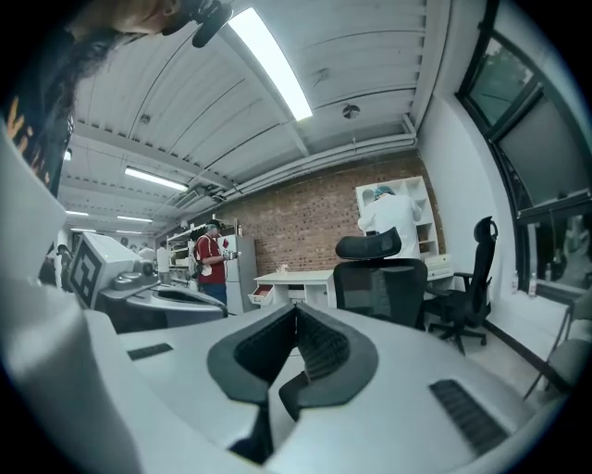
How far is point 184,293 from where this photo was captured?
0.468 feet

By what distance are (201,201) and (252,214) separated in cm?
148.9

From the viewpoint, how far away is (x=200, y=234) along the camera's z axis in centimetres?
264.8

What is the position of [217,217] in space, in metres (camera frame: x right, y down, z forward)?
(-2.077, -0.500, 3.436)

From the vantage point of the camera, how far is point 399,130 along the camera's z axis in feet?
5.643

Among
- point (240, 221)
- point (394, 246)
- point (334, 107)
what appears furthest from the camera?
point (240, 221)

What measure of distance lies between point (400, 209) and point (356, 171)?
1333mm

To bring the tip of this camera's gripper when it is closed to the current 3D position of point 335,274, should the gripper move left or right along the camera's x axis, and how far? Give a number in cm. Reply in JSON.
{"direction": "right", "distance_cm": 25.8}

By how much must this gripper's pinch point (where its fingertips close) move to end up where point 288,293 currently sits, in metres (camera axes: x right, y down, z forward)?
(-0.127, 0.959, 2.264)

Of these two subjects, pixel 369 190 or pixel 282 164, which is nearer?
pixel 369 190

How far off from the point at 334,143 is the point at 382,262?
2313 millimetres

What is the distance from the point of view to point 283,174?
2.336 meters

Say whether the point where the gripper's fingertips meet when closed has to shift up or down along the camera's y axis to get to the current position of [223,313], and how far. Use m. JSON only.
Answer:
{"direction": "down", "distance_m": 0.029}

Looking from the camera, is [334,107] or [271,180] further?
[271,180]

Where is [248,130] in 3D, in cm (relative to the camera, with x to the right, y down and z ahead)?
(-67.9, -150.5, 167.7)

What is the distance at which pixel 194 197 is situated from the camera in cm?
276.7

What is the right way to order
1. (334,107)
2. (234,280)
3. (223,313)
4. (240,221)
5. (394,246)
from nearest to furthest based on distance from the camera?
(223,313) → (394,246) → (334,107) → (234,280) → (240,221)

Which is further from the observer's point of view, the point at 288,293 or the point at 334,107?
the point at 288,293

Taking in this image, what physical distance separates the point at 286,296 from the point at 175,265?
11.151ft

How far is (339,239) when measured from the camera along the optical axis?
7.176 ft

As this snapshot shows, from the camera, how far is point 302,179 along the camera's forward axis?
2.494 meters

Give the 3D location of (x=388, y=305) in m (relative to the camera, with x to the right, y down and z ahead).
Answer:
(0.450, 0.337, 0.569)

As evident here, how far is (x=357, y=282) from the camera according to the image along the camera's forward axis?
0.730 meters

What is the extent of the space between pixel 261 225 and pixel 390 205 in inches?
91.31

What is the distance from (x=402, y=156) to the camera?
1.786 metres

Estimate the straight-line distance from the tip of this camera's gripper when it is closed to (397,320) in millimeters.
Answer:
713

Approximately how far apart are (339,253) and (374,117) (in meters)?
2.195
